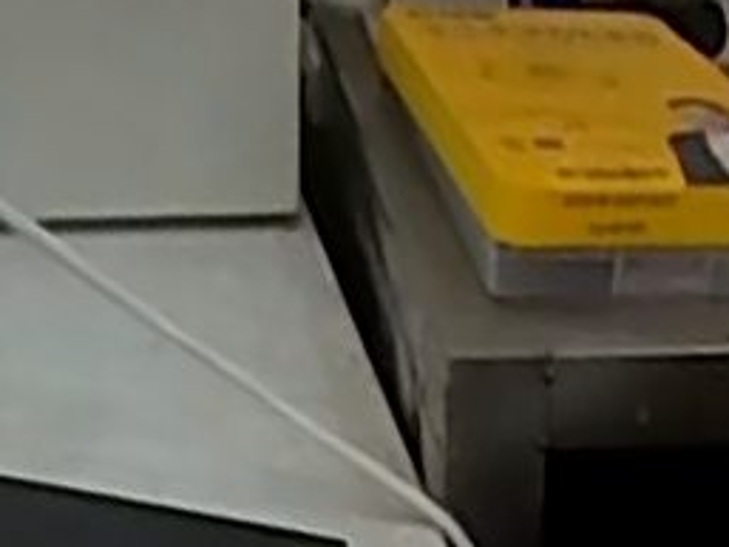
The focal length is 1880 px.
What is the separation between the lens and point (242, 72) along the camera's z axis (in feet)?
2.305

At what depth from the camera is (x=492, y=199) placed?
0.532m

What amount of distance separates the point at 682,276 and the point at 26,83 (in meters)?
0.264

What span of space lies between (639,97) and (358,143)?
14.3cm

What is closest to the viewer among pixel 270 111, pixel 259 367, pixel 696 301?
pixel 696 301

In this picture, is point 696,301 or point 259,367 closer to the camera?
point 696,301

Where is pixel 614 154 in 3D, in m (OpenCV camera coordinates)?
(0.071, -0.034, 0.537)

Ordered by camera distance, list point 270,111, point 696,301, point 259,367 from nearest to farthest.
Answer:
point 696,301 < point 259,367 < point 270,111

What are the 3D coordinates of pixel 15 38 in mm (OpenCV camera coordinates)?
(-119, -81, 680)

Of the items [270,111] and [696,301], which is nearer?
[696,301]

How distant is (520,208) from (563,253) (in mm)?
18

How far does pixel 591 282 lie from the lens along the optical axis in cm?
53.5

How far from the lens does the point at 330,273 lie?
0.689 meters

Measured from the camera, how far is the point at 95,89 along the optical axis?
0.694 metres

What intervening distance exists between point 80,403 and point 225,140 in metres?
0.153

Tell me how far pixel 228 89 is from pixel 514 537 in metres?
0.244

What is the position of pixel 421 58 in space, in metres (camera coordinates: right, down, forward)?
(0.019, -0.070, 0.623)

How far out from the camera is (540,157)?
0.537 metres

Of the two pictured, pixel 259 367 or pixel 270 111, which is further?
pixel 270 111

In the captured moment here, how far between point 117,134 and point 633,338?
0.821 feet

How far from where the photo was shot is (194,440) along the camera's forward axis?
564 millimetres

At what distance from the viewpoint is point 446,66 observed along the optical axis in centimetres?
61.4

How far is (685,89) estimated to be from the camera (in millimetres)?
606
